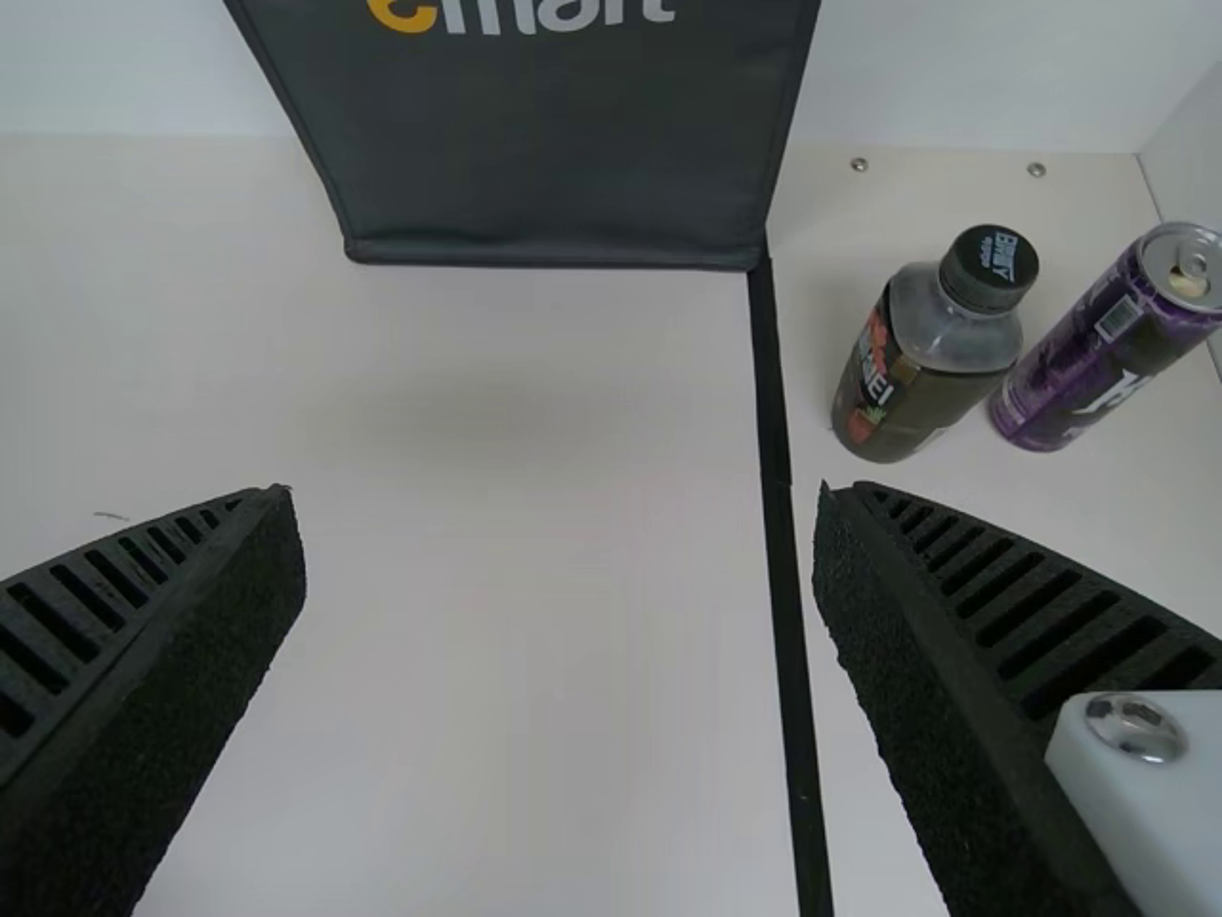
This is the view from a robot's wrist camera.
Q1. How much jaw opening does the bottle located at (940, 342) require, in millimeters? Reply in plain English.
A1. For the bottle located at (940, 342), the width is 76 mm.

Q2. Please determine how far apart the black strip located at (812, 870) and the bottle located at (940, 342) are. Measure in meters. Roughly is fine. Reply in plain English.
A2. Between the black strip located at (812, 870) and the bottle located at (940, 342), the distance is 0.28 m.

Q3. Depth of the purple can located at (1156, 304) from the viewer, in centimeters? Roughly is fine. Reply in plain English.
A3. The range from the camera to the purple can located at (1156, 304) is 36 cm.

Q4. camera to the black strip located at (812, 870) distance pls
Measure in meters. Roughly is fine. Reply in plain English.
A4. From the lens, the black strip located at (812, 870) is about 0.38 m away.

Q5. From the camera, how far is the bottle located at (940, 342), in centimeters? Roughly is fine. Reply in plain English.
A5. Relative to the camera, the bottle located at (940, 342) sits at a depth of 37 cm.

